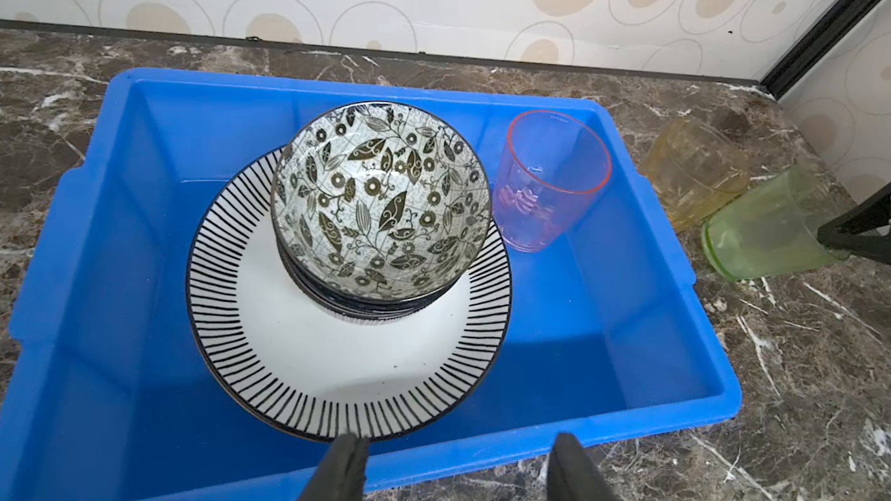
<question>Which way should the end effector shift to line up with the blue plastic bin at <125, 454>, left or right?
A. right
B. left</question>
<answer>B.</answer>
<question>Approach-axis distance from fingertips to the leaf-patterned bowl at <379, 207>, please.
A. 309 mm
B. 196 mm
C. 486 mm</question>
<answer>B.</answer>
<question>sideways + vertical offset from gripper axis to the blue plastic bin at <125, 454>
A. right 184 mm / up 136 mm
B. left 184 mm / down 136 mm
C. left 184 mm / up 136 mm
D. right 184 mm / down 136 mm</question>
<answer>B.</answer>
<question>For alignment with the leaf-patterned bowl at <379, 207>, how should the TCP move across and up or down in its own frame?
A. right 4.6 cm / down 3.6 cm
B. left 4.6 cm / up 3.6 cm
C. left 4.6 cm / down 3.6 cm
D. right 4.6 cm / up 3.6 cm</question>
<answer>C.</answer>
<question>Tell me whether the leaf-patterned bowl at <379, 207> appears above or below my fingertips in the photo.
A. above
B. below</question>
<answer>A.</answer>
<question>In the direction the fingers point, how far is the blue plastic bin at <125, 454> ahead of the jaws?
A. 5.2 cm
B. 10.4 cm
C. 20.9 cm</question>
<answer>B.</answer>
